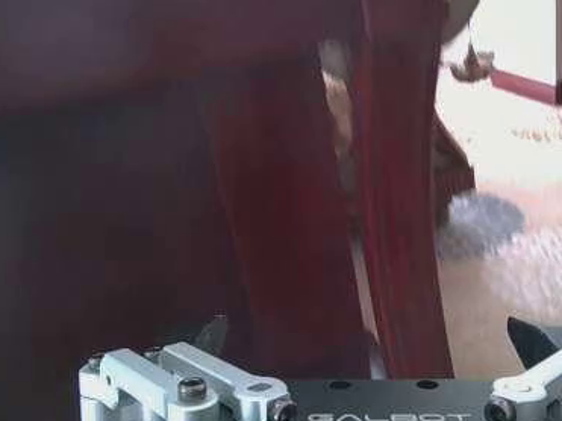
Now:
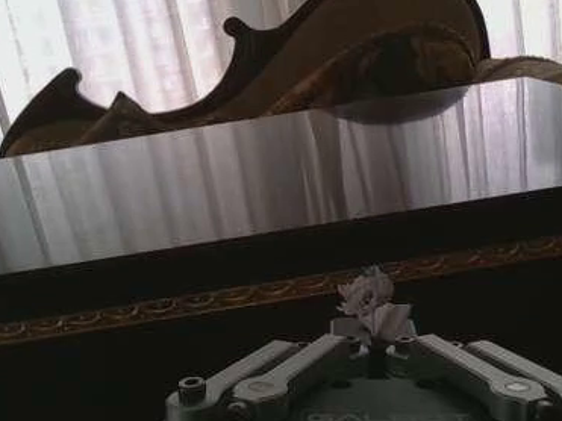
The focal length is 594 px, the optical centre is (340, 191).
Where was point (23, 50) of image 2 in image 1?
out of view
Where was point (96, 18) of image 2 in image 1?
out of view
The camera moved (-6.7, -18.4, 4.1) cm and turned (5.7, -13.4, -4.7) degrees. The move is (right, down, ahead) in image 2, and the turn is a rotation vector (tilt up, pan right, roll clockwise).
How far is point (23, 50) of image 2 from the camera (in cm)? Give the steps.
Same point in image 1: out of view, so can't triangulate
Estimated depth ≈ 241.4 cm
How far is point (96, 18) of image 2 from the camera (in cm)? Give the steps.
Same point in image 1: out of view, so can't triangulate
Estimated depth ≈ 240.6 cm
